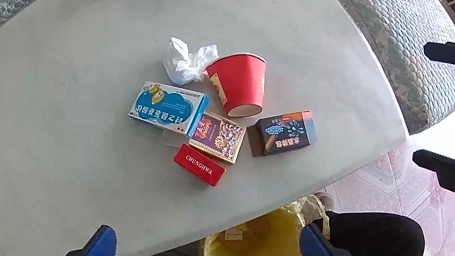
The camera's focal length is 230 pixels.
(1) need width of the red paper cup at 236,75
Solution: 74 mm
